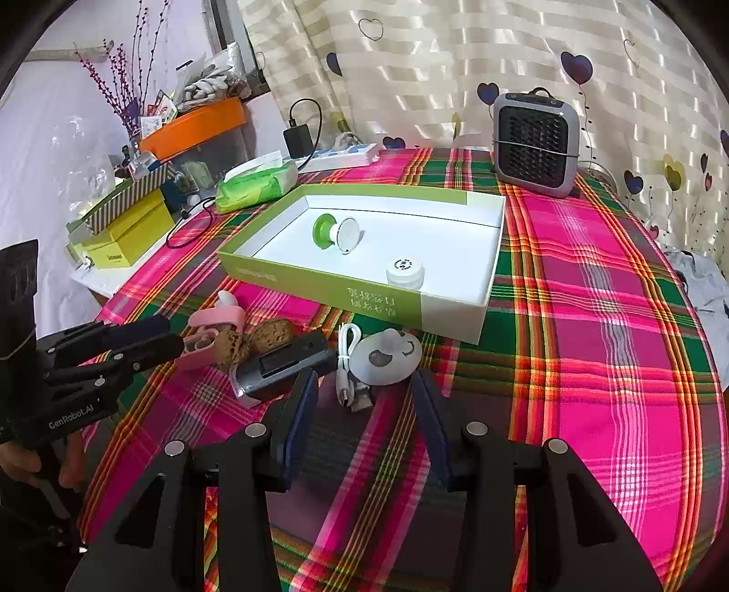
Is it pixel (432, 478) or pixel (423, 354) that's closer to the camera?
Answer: pixel (432, 478)
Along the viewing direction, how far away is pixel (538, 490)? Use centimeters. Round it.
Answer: 5 centimetres
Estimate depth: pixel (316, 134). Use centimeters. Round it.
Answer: 53 centimetres
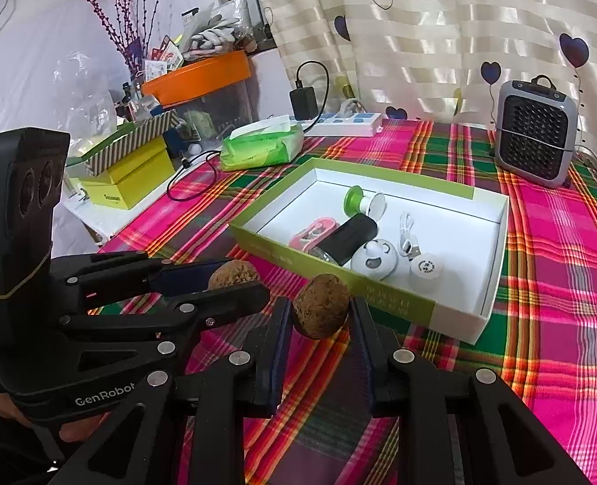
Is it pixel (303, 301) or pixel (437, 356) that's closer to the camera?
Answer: pixel (303, 301)
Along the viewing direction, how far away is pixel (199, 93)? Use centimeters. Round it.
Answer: 50 centimetres
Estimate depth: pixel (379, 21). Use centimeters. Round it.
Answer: 36 centimetres
